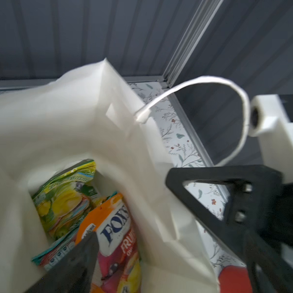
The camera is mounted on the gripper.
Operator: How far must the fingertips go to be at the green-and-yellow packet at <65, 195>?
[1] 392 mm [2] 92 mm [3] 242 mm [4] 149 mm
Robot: [3] 242 mm
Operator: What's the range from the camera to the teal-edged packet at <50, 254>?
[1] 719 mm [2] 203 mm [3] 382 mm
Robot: [2] 203 mm
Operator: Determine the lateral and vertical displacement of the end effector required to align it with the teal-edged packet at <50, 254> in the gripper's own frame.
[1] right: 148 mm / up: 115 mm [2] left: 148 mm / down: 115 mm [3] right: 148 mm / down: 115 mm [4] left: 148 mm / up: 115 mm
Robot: [2] left: 148 mm / down: 115 mm
